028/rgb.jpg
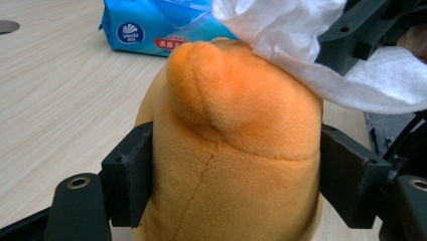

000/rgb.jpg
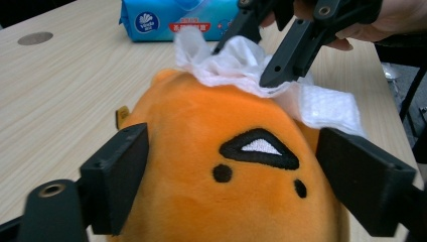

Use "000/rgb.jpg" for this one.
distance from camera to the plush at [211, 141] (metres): 0.081
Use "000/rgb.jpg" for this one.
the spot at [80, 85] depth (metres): 0.261
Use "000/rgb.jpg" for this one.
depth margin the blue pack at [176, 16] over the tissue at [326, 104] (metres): 0.221
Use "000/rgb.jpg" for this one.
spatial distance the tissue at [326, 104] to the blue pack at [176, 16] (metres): 0.280
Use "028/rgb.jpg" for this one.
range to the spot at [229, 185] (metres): 0.067
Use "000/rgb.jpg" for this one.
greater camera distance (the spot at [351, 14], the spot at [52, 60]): spot at [52, 60]
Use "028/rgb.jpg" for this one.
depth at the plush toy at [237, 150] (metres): 0.066
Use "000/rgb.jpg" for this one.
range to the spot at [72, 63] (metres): 0.296
